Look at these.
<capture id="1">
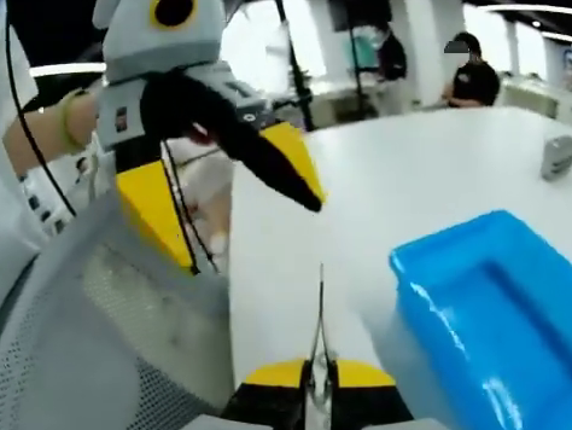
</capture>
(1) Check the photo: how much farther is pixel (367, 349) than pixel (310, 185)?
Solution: 41 mm
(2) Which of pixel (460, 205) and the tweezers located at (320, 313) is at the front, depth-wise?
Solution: the tweezers located at (320, 313)
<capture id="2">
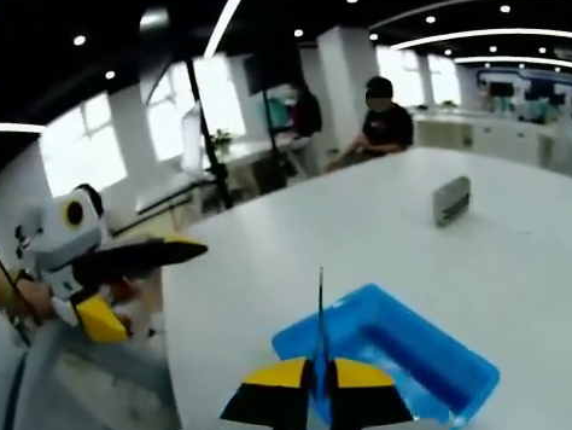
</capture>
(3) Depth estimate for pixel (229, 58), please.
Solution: 3557 mm
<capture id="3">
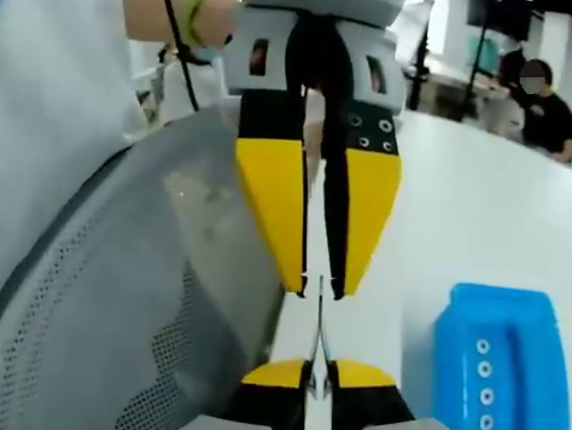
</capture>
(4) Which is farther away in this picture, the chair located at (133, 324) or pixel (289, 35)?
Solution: the chair located at (133, 324)
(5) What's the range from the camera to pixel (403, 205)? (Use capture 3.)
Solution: 310 mm
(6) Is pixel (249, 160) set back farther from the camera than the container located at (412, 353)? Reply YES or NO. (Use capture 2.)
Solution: YES
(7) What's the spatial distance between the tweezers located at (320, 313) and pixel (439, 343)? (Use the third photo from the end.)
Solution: 100 mm
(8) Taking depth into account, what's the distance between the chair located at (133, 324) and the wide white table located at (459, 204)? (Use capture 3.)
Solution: 411 mm
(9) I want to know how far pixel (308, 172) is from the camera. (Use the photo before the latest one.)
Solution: 2412 mm
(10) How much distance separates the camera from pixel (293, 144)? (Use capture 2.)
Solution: 2216 mm
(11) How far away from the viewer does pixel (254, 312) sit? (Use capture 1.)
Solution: 218 mm
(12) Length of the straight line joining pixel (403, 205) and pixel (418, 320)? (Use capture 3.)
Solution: 163 mm
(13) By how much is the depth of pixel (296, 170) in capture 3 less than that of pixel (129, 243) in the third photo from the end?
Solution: 123 mm
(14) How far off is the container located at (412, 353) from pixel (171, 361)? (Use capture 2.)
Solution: 287 mm
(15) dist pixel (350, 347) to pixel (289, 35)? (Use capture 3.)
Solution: 213 mm
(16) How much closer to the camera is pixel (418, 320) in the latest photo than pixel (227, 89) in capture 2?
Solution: 3515 mm
